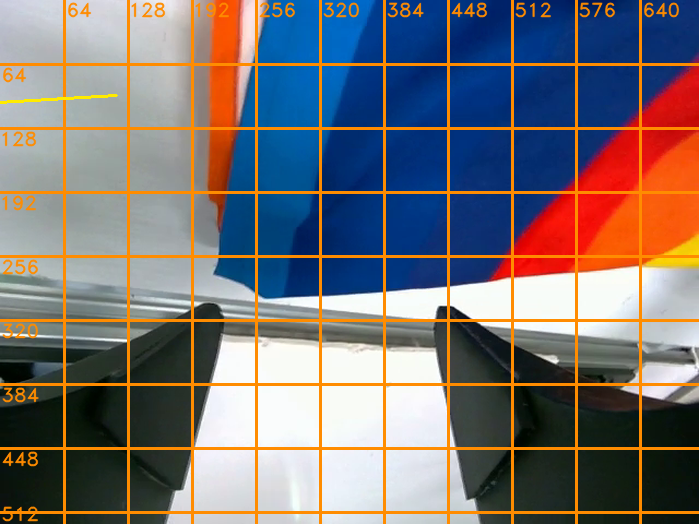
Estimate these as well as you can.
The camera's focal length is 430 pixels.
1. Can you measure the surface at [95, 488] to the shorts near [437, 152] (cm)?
19.8 cm
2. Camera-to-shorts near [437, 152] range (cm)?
22.0 cm
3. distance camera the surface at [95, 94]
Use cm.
16.4 cm
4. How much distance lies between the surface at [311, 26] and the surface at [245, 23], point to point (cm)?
2.5 cm
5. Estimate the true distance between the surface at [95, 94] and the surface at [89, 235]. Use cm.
6.8 cm
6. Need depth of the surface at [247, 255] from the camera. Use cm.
22.9 cm
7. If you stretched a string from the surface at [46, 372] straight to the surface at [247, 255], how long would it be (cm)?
13.4 cm
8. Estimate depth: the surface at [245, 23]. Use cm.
16.1 cm
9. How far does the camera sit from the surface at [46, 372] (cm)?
24.0 cm
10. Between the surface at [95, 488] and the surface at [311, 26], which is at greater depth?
the surface at [311, 26]
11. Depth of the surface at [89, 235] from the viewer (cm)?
20.1 cm
